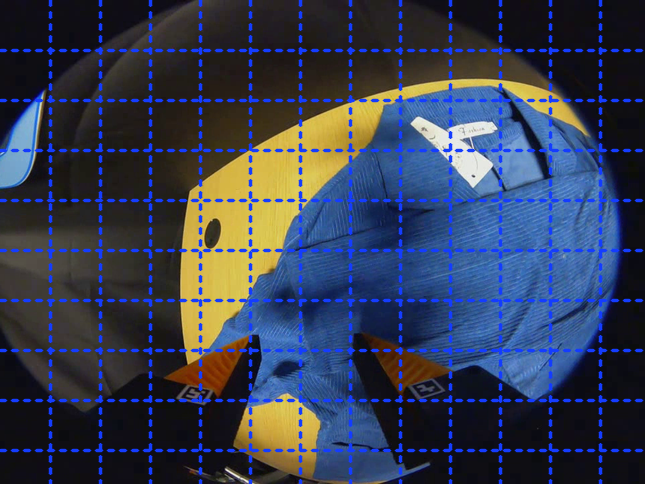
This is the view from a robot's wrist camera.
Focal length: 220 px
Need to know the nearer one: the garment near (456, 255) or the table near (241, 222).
The garment.
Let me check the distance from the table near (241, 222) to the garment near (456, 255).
27.1 centimeters.
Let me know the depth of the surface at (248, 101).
19.1 centimeters.
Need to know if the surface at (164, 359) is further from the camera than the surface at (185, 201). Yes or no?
Yes.
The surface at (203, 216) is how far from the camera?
36.5 centimeters.
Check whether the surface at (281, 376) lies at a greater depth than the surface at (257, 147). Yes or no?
No.
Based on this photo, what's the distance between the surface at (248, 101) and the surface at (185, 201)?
36.5 centimeters.
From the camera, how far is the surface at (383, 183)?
18.9 centimeters.
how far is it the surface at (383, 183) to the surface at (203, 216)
33.4 centimeters.
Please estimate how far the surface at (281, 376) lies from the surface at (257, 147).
37.1 centimeters.
